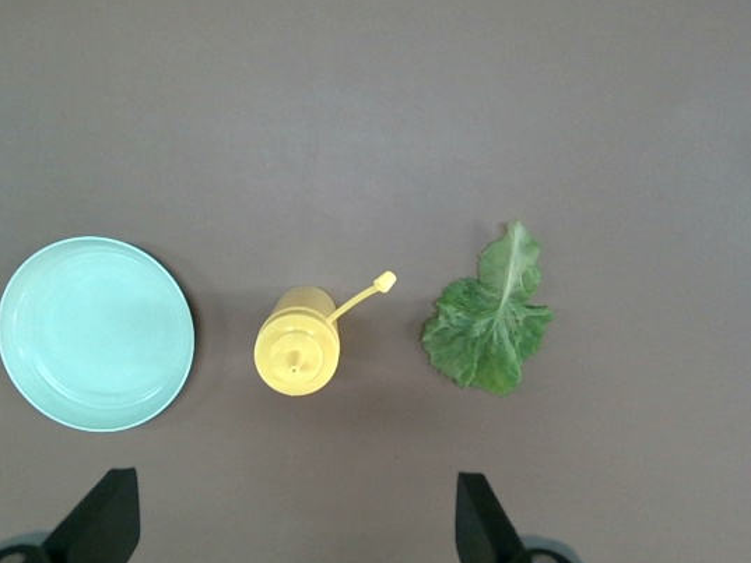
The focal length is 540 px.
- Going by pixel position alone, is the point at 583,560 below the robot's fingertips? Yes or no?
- Yes.
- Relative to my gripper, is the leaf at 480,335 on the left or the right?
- The answer is right.
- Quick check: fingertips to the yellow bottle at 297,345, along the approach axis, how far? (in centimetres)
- It's 22.6 centimetres.
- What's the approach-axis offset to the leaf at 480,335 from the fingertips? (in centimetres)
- 37.1 centimetres.
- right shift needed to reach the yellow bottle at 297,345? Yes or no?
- No
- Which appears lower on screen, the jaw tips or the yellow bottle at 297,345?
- The jaw tips are lower in the shot.
